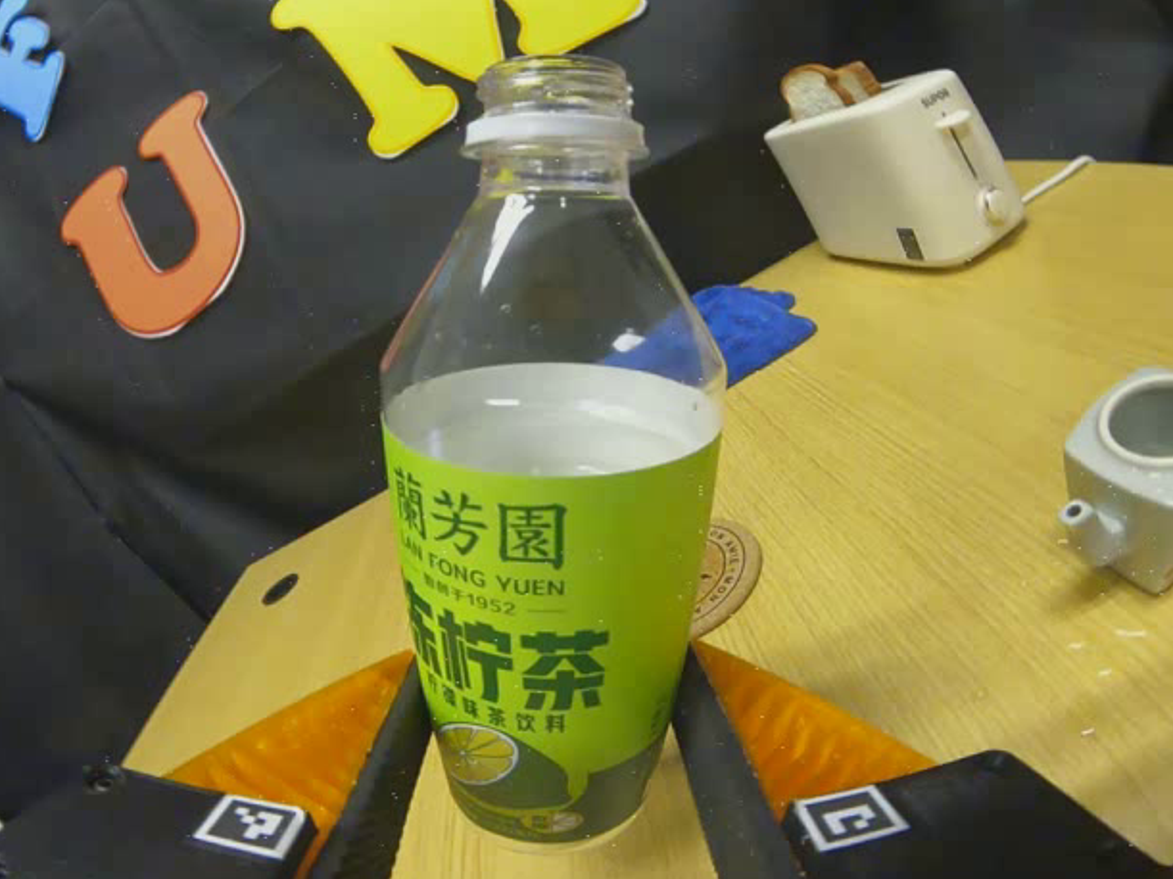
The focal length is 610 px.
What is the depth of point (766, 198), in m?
0.567
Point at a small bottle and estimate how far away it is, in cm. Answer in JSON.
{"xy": [555, 359], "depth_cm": 8.7}
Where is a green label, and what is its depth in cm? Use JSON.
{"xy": [548, 561], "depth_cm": 8.8}
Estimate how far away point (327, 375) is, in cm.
66.0
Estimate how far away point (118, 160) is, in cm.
59.0
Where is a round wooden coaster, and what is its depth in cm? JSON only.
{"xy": [726, 574], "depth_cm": 27.0}
